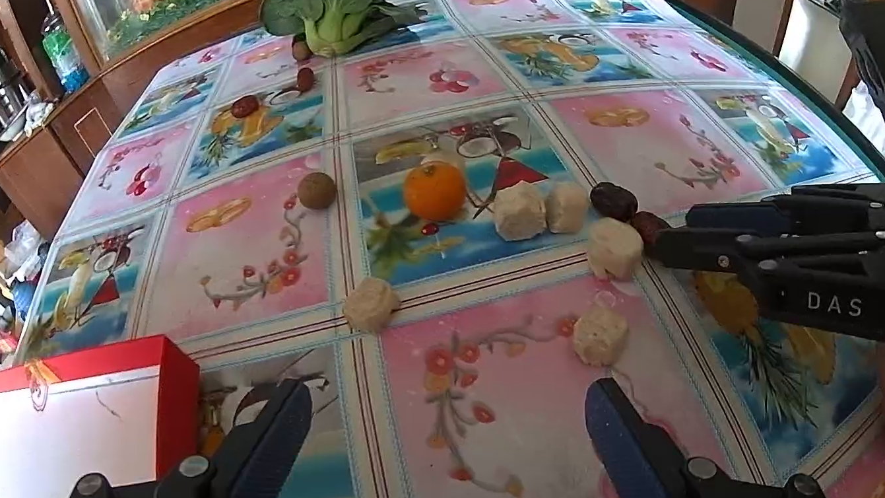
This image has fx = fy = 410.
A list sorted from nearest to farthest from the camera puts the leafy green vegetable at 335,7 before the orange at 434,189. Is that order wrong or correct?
wrong
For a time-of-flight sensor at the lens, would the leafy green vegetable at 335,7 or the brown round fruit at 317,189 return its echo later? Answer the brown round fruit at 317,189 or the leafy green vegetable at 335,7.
the leafy green vegetable
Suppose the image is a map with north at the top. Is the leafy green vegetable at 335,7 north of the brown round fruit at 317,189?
yes
